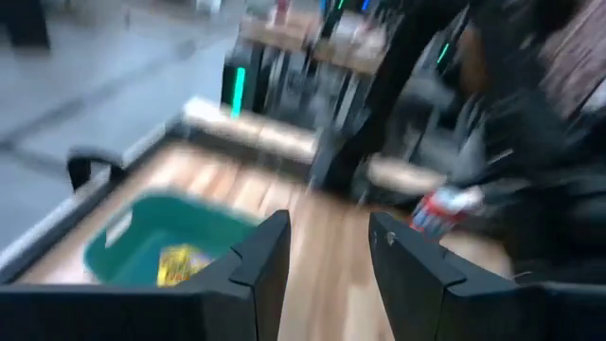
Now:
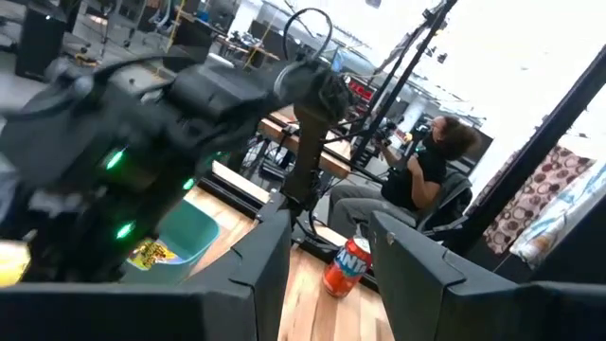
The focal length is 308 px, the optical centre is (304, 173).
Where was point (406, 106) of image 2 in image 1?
out of view
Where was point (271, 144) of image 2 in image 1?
[293, 56]
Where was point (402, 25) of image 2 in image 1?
out of view
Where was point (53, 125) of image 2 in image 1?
moved
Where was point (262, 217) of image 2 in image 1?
[315, 178]
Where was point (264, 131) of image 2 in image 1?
[284, 48]
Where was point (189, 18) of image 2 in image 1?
out of view
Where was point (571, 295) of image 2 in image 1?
on the gripper
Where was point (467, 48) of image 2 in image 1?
out of view
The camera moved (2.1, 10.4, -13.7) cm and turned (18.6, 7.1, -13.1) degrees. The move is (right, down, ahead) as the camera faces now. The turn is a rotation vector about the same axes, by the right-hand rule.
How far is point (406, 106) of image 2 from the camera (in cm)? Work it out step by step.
Same point in image 1: out of view, so can't triangulate
Depth by eye: about 508.8 cm
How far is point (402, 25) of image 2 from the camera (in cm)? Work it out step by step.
Same point in image 1: out of view, so can't triangulate
Depth by eye: about 474.6 cm
